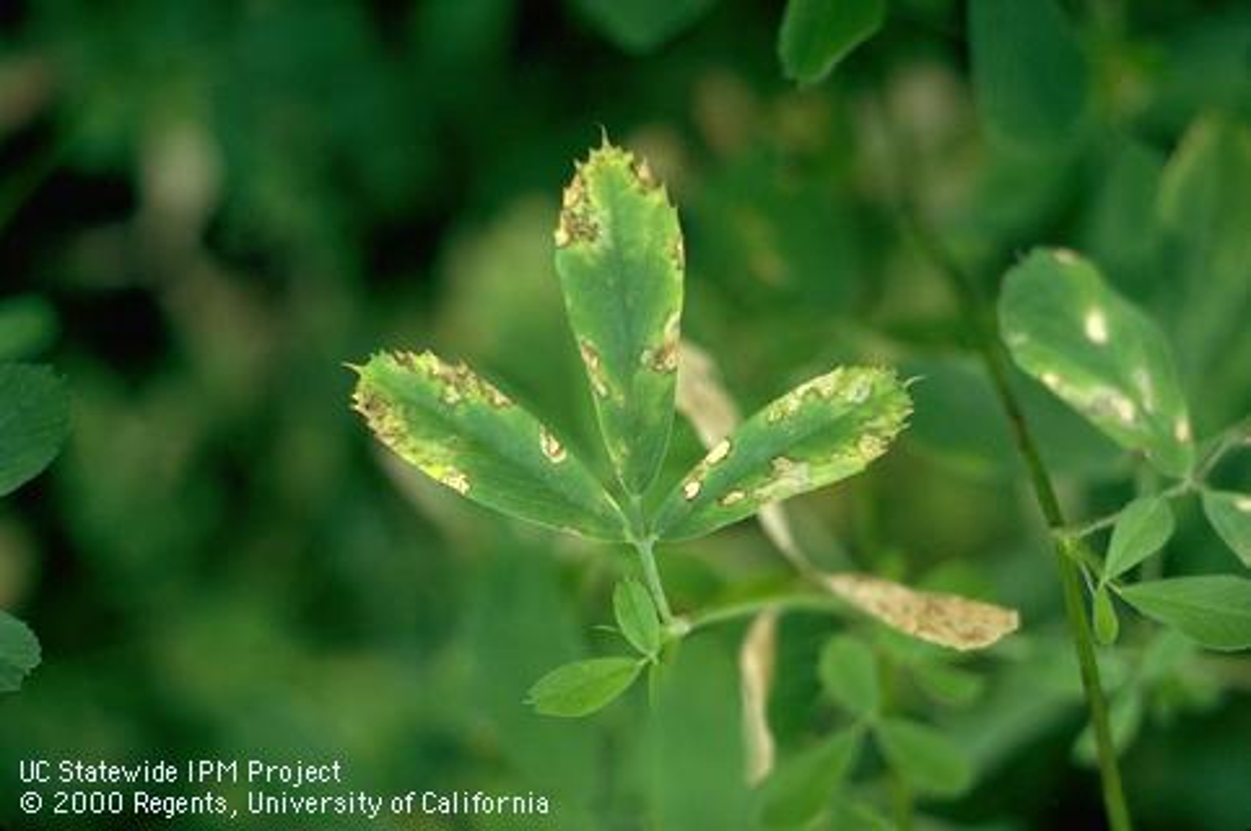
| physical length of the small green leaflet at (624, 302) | 1 inch |
